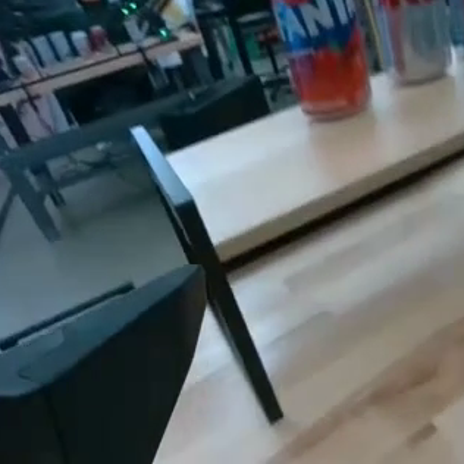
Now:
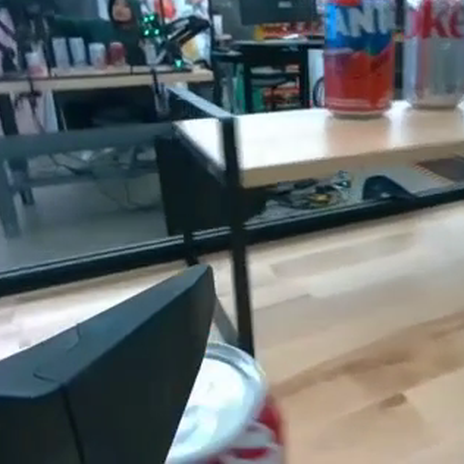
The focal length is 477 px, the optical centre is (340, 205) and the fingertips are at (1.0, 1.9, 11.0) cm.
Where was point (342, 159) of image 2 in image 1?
[333, 196]
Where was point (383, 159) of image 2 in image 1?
[377, 179]
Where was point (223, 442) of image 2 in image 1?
out of view
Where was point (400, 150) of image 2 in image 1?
[393, 166]
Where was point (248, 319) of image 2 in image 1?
[258, 364]
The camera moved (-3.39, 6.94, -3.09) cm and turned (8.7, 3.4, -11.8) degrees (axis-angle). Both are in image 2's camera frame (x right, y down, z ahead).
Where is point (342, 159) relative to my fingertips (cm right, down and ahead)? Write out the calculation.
Same point in image 1: (333, 196)
Lens distortion: small
Without the rotation = (333, 196) rotated by (-8.7, -3.4, 11.8) degrees = (299, 264)
Disparity in y = 264 - 159 = 105 px
Pixels from centre = 264 - 205 = 59 px
Depth = (focal length * move down - pixels from centre * move ahead) / disparity = (477 * 6.94 - 59 * (-3.09)) / 105 = (3310.38 - (-182.31)) / 105 = 3492.69 / 105 = 33.3 cm
Right of the camera = (x - centre x) * depth / focal length = (342 - 340) * 33.3 / 477 = 0.1 cm
Down from the camera = (y - centre y) * depth / focal length = (159 - 205) * 33.3 / 477 = -3.2 cm
From the fingertips = (right, down, depth) - fingertips = (0.1, -3.2, 33.3) - (1.0, 1.9, 11.0) = (-0.9, -5.1, 22.3) cm
Between the fingers? no
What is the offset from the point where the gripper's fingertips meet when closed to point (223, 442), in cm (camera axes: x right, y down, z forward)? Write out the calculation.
Same point in image 1: out of view, so can't triangulate
Depth: about 13.2 cm
Right of the camera = (x - centre x) * depth / focal length = (223 - 340) * 13.2 / 477 = -3.2 cm
Down from the camera = (y - centre y) * depth / focal length = (442 - 205) * 13.2 / 477 = 6.6 cm
From the fingertips = (right, down, depth) - fingertips = (-3.2, 6.6, 13.2) - (1.0, 1.9, 11.0) = (-4.2, 4.7, 2.2) cm
Between the fingers? no
